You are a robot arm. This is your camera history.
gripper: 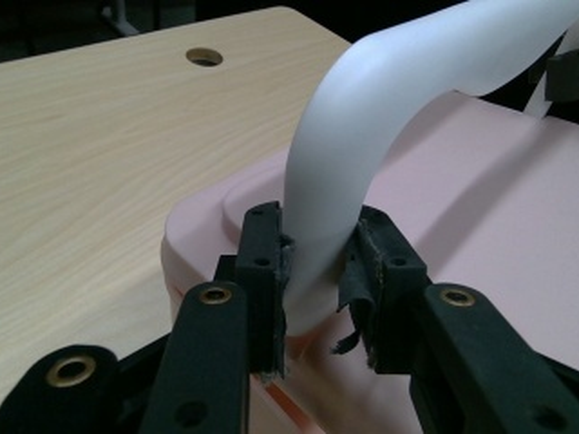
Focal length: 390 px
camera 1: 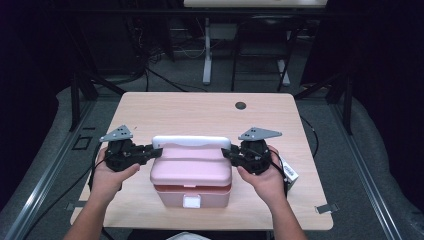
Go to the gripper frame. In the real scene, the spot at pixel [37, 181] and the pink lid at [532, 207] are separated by 35.9 centimetres, point to point.
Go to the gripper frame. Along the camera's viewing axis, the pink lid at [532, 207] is 17.7 centimetres out.
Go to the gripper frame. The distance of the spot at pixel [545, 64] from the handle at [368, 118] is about 17.5 centimetres.
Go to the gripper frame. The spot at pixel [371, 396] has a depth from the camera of 9.2 centimetres.
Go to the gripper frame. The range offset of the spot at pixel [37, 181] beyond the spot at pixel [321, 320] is 21.6 centimetres.
